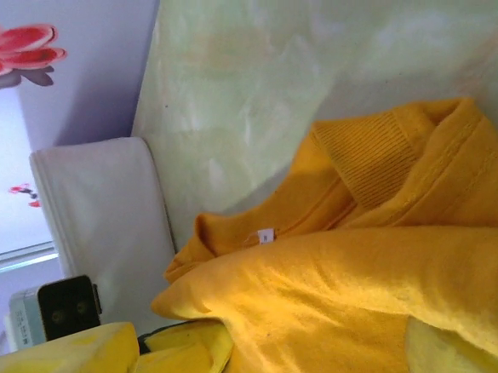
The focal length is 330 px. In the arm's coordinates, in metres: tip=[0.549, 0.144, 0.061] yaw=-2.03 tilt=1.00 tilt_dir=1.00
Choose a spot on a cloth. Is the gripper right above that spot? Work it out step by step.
Cloth: pixel (315, 306)
Going straight down, the gripper lands at: (340, 302)
Gap right in the picture ≈ -0.011 m
Gap up in the picture ≈ -0.008 m
Picture right, in the arm's axes = (cos(yaw), sin(yaw)) = (cos(-2.03), sin(-2.03)) = (-0.443, -0.896)
Picture up, in the arm's axes = (-sin(yaw), cos(yaw)) = (0.896, -0.443)
Move = gap right × picture right + gap up × picture up = -0.011 × (-0.443, -0.896) + (-0.008) × (0.896, -0.443) = (-0.002, 0.013) m
Target = tip + move = (0.549, 0.144) + (-0.002, 0.013) = (0.547, 0.157) m
Distance to move = √((-0.002)² + 0.013²) = 0.013 m
Lined up (within 0.02 m)? 0.013 < 0.02, so yes
